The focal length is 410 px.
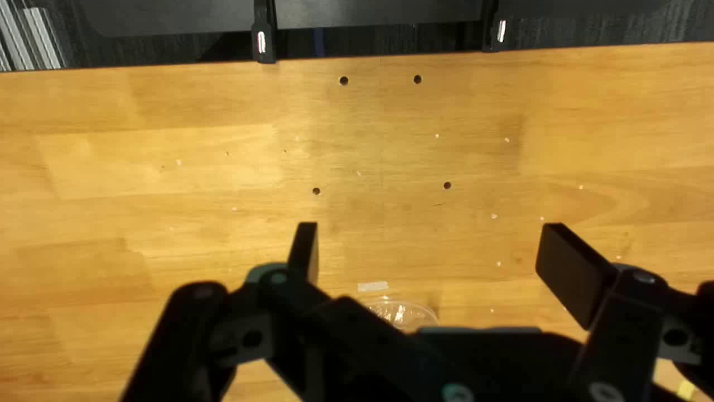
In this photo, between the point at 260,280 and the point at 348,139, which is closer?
the point at 260,280

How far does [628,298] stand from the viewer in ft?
0.331

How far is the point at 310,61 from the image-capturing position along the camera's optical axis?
44.6 centimetres

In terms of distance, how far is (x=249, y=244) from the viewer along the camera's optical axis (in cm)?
52.7

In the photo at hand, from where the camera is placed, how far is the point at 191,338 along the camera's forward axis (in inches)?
3.51

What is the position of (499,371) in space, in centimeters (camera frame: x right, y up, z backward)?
(2.9, -3.4, -8.4)

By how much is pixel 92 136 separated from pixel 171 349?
0.482 metres

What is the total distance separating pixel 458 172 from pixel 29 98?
0.495 m

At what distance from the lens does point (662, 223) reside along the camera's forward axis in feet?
1.737

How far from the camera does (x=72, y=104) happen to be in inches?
18.06

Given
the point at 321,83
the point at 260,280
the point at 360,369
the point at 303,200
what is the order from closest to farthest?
the point at 360,369 < the point at 260,280 < the point at 321,83 < the point at 303,200

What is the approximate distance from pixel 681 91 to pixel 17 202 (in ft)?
2.606

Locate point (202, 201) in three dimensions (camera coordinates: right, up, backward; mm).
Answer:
(-192, 1, -505)

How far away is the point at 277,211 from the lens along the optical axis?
1.678 ft

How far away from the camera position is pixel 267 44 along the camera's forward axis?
0.424 m

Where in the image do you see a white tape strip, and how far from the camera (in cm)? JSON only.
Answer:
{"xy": [373, 286], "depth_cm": 55.6}

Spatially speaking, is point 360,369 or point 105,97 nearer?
point 360,369

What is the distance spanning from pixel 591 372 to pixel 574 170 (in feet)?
1.602
